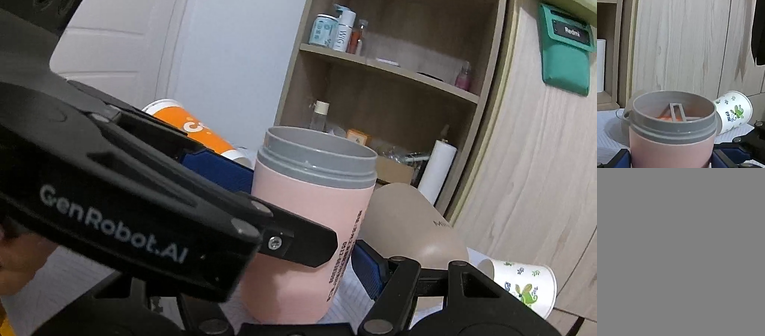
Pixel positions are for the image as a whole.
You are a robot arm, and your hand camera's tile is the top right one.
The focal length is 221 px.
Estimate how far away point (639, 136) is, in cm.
12.5
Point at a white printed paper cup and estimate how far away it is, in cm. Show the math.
Location: (733, 111)
Endpoints: (723, 94), (737, 127)
Apparent size = √((737 - 723)² + (127 - 94)²) = 36 px
Real size ≈ 6.1 cm
Distance from the camera = focal length · real size / apparent size = 221 · 6.1 / 36 = 37.4 cm
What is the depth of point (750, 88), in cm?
104.4
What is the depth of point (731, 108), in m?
0.353
